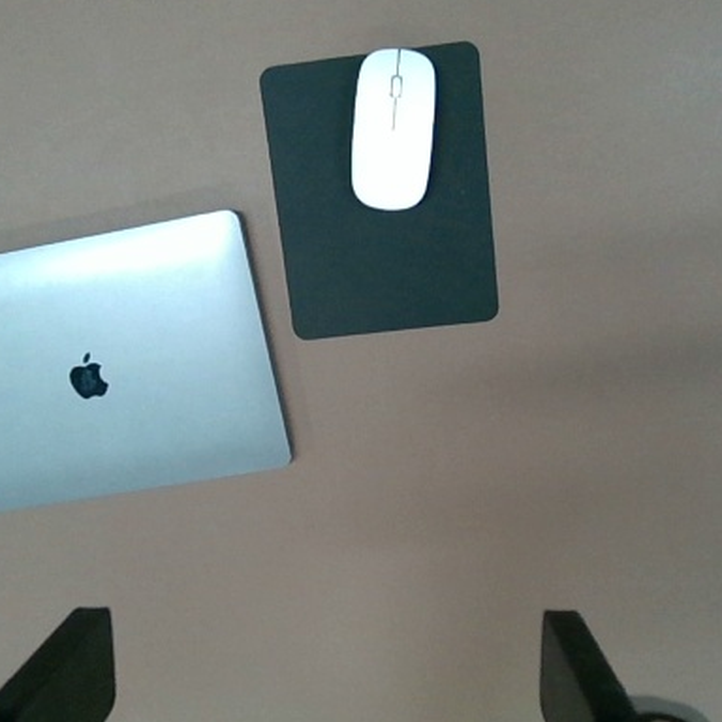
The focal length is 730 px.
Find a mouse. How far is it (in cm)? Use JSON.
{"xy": [397, 83], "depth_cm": 52.0}
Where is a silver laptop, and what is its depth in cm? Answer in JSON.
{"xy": [93, 365], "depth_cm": 59.1}
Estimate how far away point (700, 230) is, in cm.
55.9
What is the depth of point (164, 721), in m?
0.68
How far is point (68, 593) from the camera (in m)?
0.65
